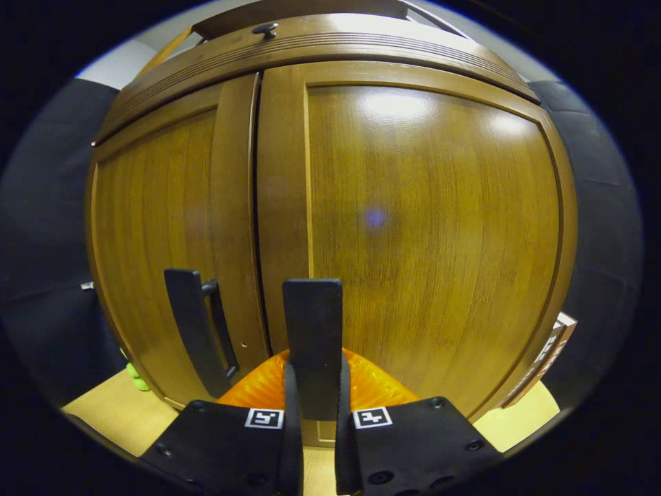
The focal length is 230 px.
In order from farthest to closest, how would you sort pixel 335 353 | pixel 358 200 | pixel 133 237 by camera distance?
pixel 133 237 > pixel 358 200 > pixel 335 353

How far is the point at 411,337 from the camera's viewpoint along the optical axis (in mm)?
138

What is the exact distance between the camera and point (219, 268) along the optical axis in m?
0.135

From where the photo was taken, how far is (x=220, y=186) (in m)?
0.126

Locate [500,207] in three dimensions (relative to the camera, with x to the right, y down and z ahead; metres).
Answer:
(0.119, -0.033, 0.118)

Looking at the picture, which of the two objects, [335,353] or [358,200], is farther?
[358,200]

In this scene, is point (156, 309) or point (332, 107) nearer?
point (332, 107)

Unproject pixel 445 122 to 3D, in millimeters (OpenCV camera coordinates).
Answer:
(80, -96, 112)

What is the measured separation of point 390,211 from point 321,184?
4.4 cm

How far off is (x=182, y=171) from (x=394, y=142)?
15.3 cm

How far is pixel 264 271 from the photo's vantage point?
130 mm

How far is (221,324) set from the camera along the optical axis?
0.472 feet

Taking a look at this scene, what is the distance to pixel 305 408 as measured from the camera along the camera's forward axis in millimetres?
104

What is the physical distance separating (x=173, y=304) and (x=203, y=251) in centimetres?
4.8

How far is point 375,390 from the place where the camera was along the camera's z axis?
78mm

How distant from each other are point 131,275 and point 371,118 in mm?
265

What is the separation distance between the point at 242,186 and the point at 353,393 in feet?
0.462

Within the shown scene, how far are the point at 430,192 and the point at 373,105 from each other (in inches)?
2.96

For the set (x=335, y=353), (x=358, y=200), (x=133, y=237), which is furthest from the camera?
(x=133, y=237)

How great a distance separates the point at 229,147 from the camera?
4.74 inches

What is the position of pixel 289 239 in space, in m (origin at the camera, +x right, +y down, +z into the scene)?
(-0.023, -0.006, 0.125)

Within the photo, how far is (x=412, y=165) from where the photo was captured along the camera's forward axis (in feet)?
0.395

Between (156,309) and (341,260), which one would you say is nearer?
(341,260)
